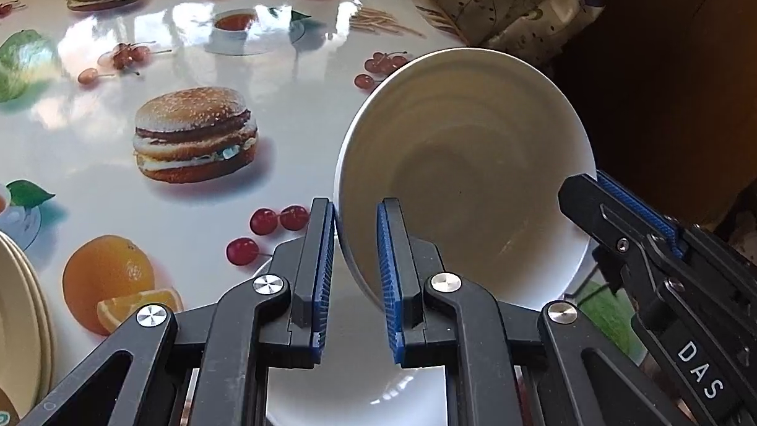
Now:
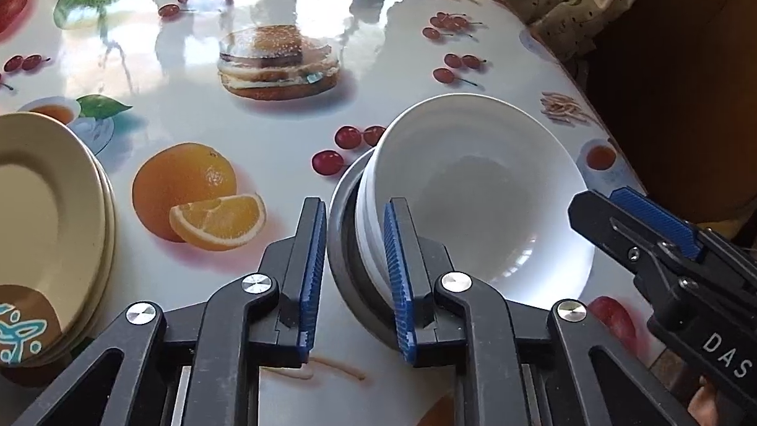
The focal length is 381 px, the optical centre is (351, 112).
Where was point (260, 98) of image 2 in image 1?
[174, 181]
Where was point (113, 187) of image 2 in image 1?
[44, 283]
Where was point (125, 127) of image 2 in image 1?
[51, 217]
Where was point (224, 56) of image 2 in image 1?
[141, 131]
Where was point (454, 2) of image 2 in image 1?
[395, 37]
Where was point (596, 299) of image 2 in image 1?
hidden
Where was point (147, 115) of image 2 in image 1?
[69, 204]
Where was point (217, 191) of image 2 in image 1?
[137, 285]
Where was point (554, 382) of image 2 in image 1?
on the gripper
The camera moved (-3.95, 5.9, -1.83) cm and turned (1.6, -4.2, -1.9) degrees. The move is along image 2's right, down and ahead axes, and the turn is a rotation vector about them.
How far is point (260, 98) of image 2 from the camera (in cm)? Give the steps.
Same point in image 1: (174, 181)
Lens distortion: too large to triangulate
Depth ≈ 25.9 cm
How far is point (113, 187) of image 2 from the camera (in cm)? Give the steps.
Same point in image 1: (44, 283)
Lens distortion: too large to triangulate
Depth ≈ 19.1 cm
